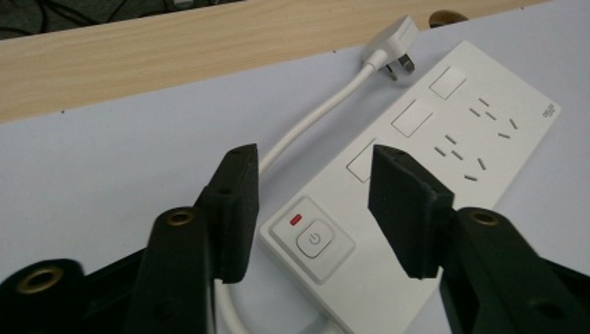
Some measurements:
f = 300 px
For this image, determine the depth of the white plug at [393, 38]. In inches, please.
8.0
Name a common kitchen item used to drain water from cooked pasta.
A colander
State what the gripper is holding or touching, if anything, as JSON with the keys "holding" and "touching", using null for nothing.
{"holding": null, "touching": null}
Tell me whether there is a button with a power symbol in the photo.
Yes, there is.
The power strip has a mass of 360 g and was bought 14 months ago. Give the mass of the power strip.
360 g
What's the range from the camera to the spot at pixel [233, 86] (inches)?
8.6
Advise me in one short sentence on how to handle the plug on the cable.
Grip it by its body rather than pulling on the cable, and avoid bending the pins.
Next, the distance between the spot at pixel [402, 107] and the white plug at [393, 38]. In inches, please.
2.0
